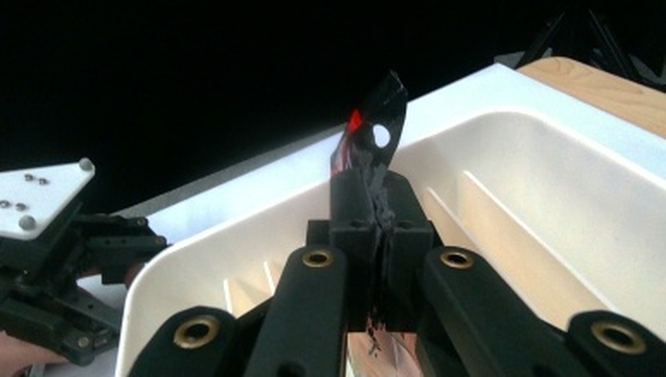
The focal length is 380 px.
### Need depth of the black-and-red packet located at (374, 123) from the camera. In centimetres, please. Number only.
12

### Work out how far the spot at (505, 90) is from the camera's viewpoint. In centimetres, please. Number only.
38

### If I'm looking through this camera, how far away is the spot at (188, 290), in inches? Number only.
8

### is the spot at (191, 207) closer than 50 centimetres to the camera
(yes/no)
yes

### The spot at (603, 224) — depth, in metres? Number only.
0.18

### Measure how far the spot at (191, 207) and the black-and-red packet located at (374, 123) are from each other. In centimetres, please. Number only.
30

